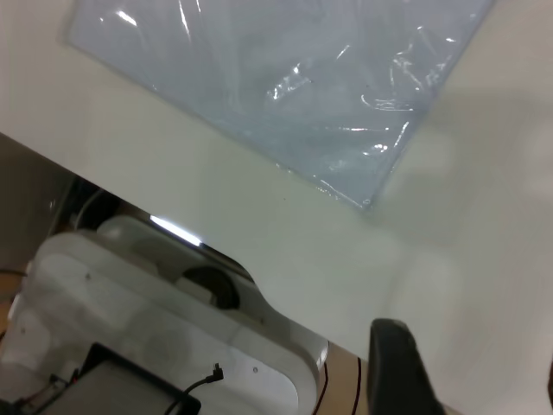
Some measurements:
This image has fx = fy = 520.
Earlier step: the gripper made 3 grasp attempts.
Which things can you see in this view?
A clear plastic packet, a white table, a white piece of equipment, a black cable with a plug, and a dark gripper finger.
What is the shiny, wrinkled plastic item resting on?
a white tabletop
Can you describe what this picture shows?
A wrist camera looks down at a clear, shiny plastic packet on a white table, with white equipment and cables below the table's edge and a dark gripper finger at the bottom.
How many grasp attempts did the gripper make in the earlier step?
The gripper made 3 grasp attempts.
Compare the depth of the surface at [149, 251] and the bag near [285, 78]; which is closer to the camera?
bag near [285, 78]
